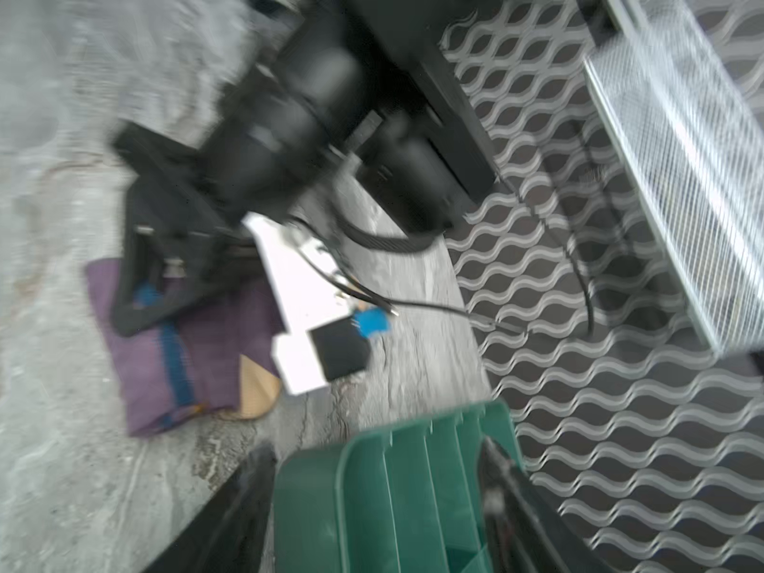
Along the direction of approach, how far does the purple fabric at (216, 349) lie ahead of the tips (centimetres)? No need to be exact. Reply in plain English.
Answer: Close to 12 centimetres.
Which way should the end effector shift to line up with the purple fabric at (216, 349), left or right? Reply in plain English.
Answer: Left, that's it.
